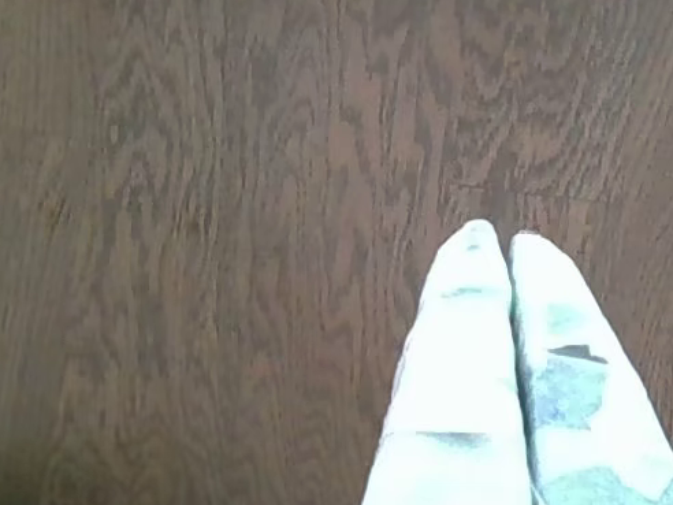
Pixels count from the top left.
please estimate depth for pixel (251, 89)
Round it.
0.67 metres
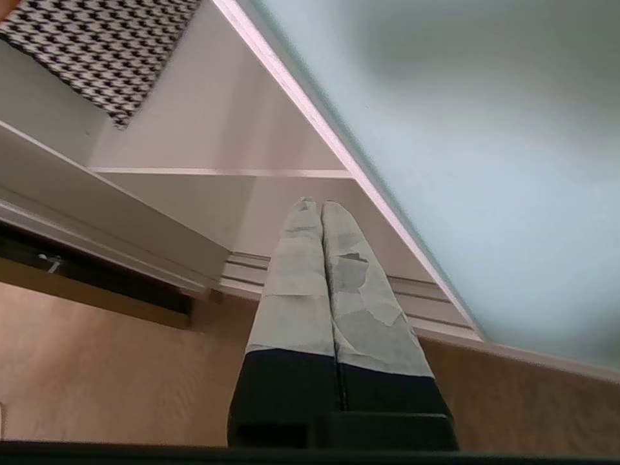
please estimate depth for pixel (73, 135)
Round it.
0.69 metres
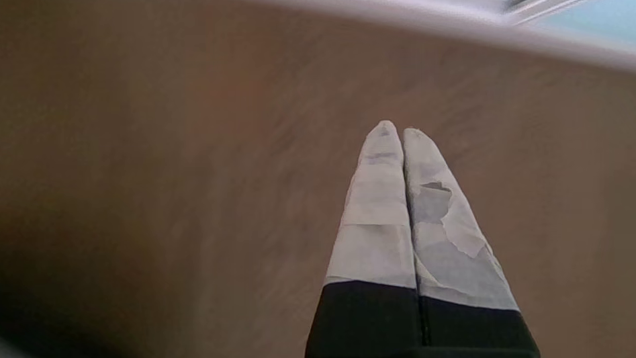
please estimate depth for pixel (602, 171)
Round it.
0.82 metres
